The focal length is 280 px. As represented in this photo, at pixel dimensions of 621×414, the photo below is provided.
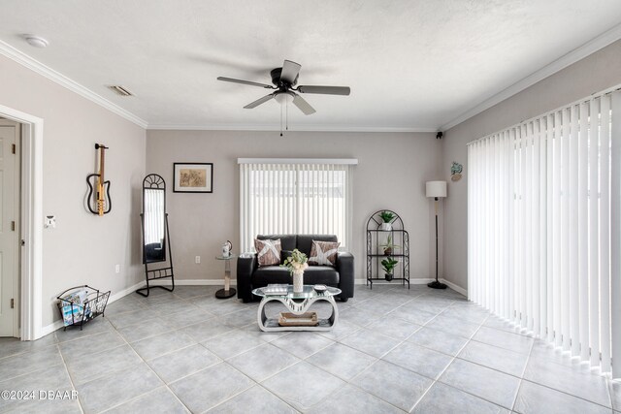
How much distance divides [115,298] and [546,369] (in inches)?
196

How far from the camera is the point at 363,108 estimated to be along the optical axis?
12.7 feet

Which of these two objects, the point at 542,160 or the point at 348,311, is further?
the point at 348,311

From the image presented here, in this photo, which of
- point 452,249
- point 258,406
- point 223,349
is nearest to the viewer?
point 258,406

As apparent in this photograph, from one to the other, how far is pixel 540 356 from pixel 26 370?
4.31 metres

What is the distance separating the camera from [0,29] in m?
2.15

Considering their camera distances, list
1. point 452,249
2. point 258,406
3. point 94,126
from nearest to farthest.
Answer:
1. point 258,406
2. point 94,126
3. point 452,249

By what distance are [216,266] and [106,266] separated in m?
1.54

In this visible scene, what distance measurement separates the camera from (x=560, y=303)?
8.39ft

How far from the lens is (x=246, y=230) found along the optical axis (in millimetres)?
4703

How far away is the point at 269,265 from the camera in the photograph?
412 centimetres

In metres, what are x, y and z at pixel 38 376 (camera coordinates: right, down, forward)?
(-2.10, 1.31, 2.13)

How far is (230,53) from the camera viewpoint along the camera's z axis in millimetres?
2482

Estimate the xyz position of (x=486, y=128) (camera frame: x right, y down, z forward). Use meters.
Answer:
(2.34, -1.04, 3.66)

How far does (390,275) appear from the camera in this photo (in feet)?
15.2

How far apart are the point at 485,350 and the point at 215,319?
9.26 ft

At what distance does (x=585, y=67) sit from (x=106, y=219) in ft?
18.0

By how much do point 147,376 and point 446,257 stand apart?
14.4 ft

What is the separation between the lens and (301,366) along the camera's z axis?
230cm

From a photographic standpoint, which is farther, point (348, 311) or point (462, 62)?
point (348, 311)

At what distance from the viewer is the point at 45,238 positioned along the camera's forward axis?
2.85 m

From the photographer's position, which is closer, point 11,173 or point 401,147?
point 11,173

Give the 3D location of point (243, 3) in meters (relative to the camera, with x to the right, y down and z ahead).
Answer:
(-0.46, -1.38, 1.87)
